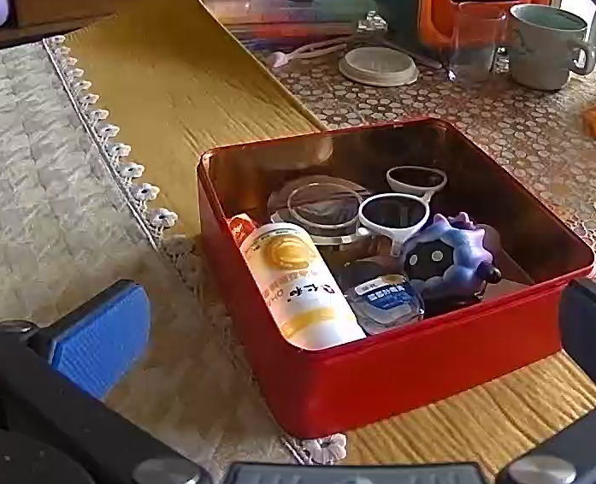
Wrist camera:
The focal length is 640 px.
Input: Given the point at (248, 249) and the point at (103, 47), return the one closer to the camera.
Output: The closer one is the point at (248, 249).
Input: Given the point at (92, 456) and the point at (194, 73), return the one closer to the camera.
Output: The closer one is the point at (92, 456).
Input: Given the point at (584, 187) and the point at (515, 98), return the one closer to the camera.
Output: The closer one is the point at (584, 187).
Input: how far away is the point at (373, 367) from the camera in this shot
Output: 28.3 cm, roughly.
